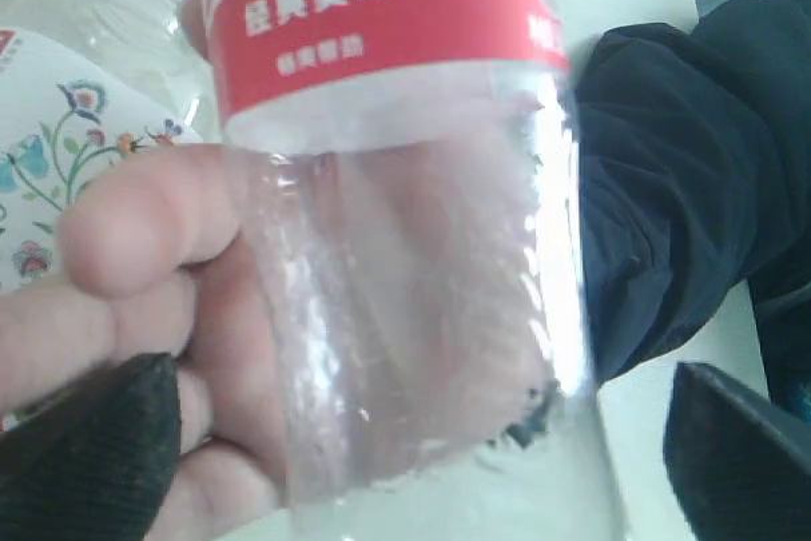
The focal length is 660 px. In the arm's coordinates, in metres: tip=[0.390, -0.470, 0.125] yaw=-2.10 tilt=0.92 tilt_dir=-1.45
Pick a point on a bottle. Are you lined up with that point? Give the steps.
Bottle: pixel (116, 19)
Going straight down, the gripper lands at: (116, 369)
Gap right in the image ≈ -0.007 m
Gap up in the image ≈ 0.120 m
Image right, in the arm's axes = (cos(yaw), sin(yaw)) = (cos(-2.10), sin(-2.10)) = (-0.505, -0.863)
Image up, in the arm's axes = (-sin(yaw), cos(yaw)) = (0.863, -0.505)
Move = gap right * image right + gap up * image up = -0.007 * (-0.505, -0.863) + 0.120 * (0.863, -0.505) = (0.107, -0.055) m
Target = tip + move = (0.390, -0.470) + (0.107, -0.055) = (0.497, -0.525) m
Length of the move = sqrt(0.107^2 + (-0.055)^2) = 0.120 m
Lined up (within 0.02 m)? 0.120 >= 0.02, so no
